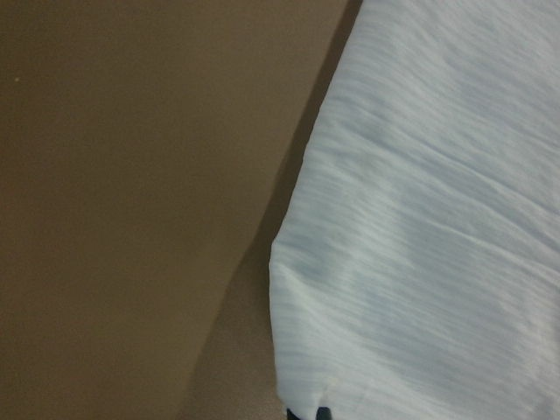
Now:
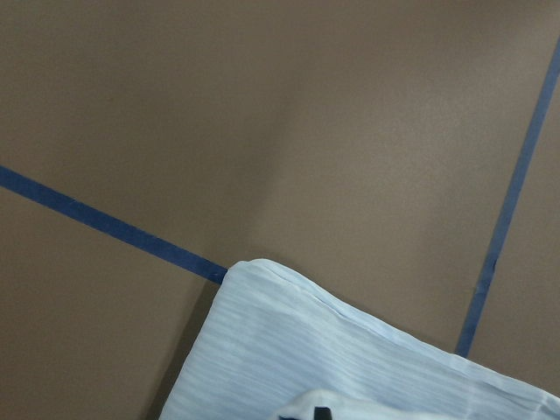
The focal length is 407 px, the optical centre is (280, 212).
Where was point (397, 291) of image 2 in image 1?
out of view
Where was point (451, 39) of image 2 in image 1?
out of view
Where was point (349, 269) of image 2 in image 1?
out of view
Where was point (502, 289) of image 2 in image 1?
out of view
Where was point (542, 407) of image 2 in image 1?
out of view
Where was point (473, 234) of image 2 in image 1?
out of view
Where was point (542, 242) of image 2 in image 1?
out of view
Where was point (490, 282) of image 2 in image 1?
out of view
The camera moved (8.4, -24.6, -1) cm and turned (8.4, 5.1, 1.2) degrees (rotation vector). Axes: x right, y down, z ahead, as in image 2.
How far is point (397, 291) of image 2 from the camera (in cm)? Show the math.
In image 1: out of view, so can't triangulate
Depth ~ 25.2 cm
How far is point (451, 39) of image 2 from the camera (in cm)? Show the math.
In image 1: out of view, so can't triangulate
Depth ~ 28.1 cm
